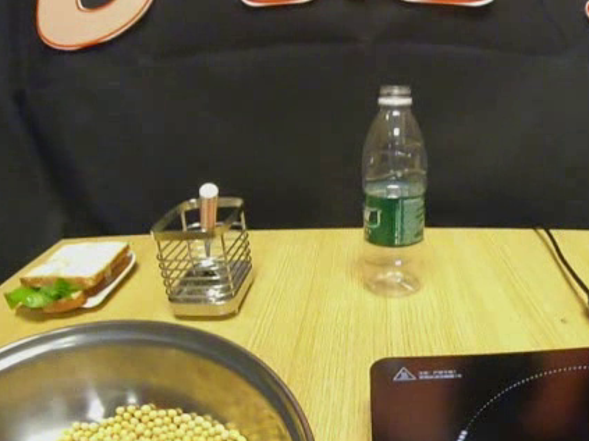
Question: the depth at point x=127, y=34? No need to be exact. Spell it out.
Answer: sixty-two centimetres

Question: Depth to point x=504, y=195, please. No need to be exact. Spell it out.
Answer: sixty-six centimetres

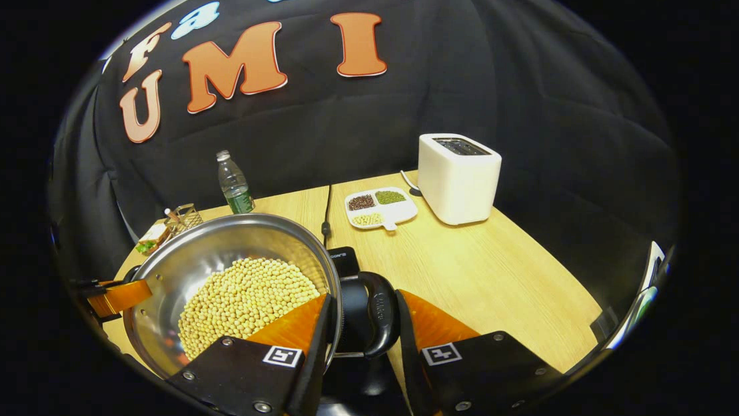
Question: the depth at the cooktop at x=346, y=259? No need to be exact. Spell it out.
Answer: thirty-two centimetres

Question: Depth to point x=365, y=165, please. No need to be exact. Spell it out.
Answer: seventy-five centimetres

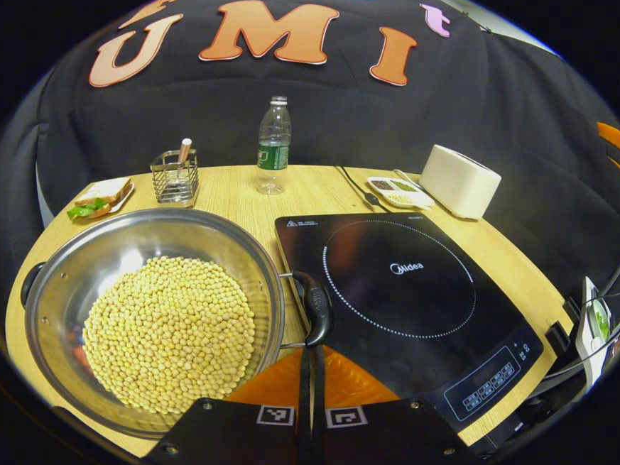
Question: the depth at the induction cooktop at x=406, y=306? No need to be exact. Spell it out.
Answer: twenty centimetres

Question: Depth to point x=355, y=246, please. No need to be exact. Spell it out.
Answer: twenty-seven centimetres

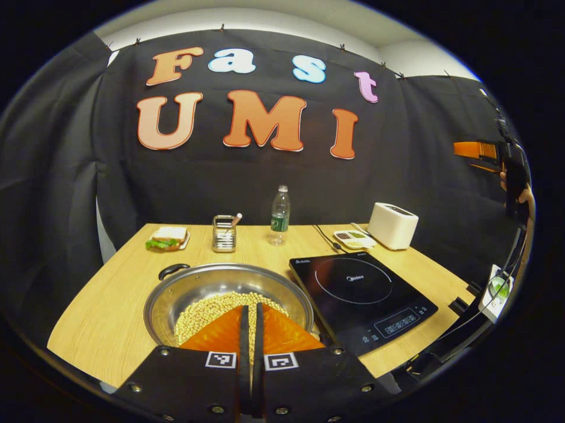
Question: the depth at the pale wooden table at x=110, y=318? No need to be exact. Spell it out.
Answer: nineteen centimetres

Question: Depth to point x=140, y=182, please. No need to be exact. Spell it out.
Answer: seventy centimetres

